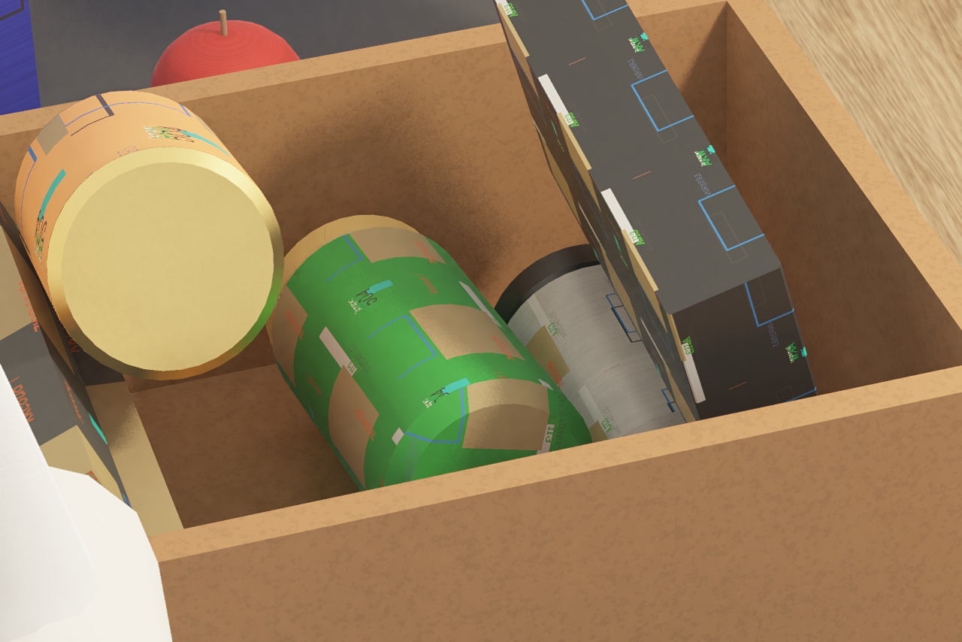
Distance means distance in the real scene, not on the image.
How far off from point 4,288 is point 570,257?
0.21m

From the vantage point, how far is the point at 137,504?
1235 millimetres

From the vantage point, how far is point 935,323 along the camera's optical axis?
1.26 meters

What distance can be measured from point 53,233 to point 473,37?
0.756 ft

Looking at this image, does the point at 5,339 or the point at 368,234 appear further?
the point at 368,234

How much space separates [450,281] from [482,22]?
33.0 centimetres

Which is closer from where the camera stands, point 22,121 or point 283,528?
point 283,528

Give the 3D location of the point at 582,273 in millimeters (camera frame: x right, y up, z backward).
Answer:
(35, 16, -1350)

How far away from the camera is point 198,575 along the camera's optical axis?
1.16 m

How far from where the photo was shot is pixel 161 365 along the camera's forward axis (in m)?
1.23

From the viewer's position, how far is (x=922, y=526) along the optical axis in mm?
1234

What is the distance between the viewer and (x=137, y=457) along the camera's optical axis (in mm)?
1255

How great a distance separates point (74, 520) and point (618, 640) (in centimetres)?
26.9

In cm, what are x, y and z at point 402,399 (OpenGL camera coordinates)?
(-2.5, -2.5, -126.0)

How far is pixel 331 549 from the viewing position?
3.837 feet

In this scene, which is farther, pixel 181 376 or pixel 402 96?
pixel 402 96

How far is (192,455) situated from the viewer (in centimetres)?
139.2
